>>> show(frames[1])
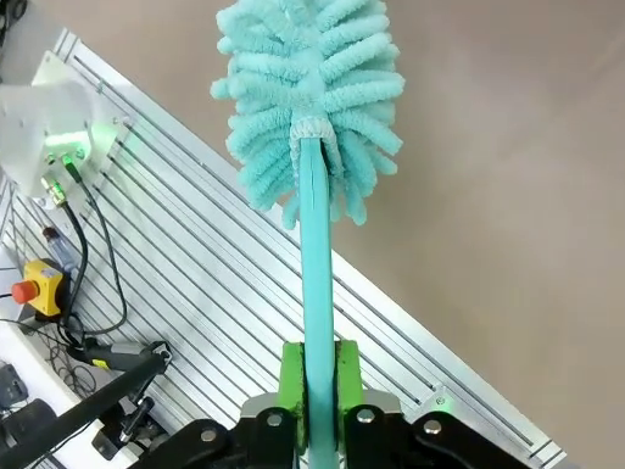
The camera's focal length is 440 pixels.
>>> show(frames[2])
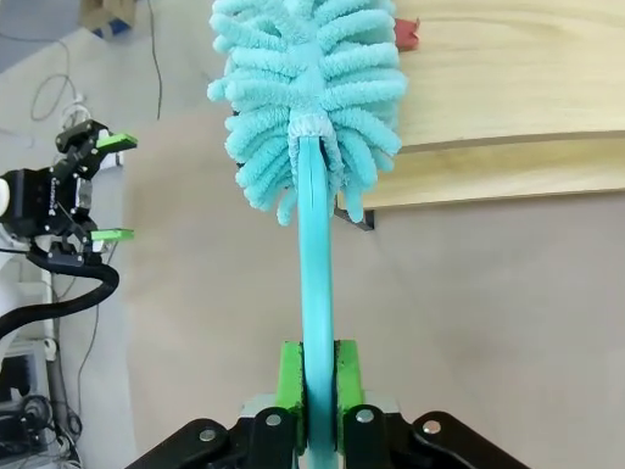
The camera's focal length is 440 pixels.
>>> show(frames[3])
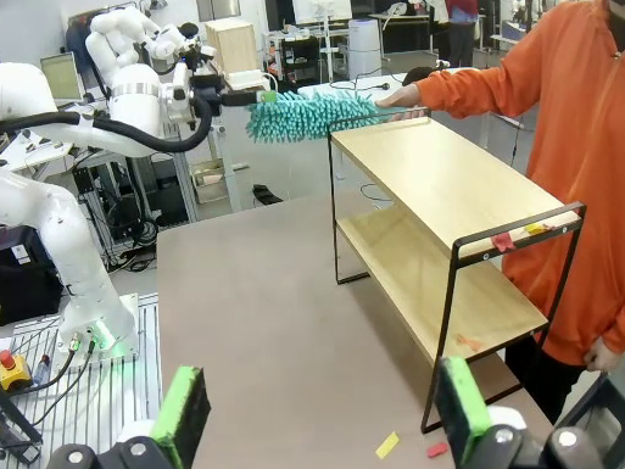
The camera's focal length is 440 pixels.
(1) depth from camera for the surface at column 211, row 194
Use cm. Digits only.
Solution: 276.2
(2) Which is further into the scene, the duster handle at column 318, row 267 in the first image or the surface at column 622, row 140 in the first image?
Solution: surface at column 622, row 140 in the first image
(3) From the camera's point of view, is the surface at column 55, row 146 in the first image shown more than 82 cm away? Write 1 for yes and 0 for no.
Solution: 0
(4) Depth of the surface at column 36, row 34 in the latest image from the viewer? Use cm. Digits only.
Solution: 437.7
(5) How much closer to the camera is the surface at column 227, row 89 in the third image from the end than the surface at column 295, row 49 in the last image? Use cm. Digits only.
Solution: 444.0
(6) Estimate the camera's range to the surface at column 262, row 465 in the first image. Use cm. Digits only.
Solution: 8.4
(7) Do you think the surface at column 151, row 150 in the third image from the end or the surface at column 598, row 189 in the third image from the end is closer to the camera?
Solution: surface at column 598, row 189 in the third image from the end
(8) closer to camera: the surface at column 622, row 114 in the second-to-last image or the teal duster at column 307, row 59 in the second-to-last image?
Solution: teal duster at column 307, row 59 in the second-to-last image
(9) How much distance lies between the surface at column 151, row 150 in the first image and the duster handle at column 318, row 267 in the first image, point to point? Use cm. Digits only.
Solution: 57.3
